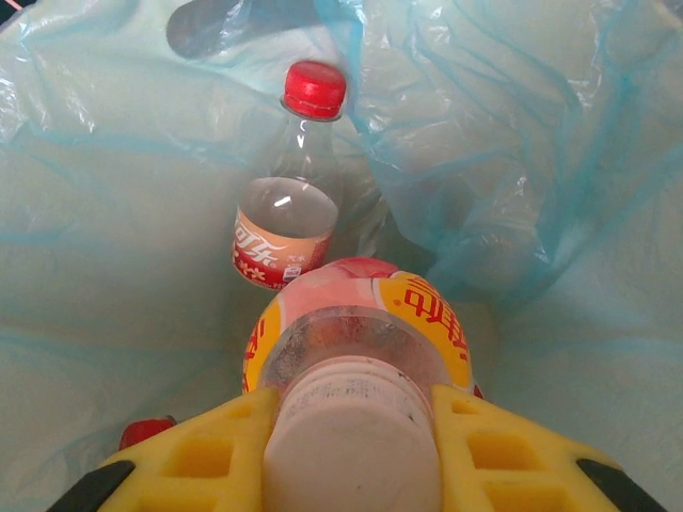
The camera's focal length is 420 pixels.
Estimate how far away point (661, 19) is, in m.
0.11
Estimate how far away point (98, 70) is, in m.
0.17
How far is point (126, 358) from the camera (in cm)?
22.9
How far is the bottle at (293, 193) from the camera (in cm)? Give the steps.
Physical size ≈ 13.0 cm
Endpoints: (262, 286), (336, 69)
Size in the image = √((336 - 262)² + (286 - 69)²) = 229 px
Depth = focal length × physical size / size in the image = 420 × 13.0 / 229 = 23.8 cm
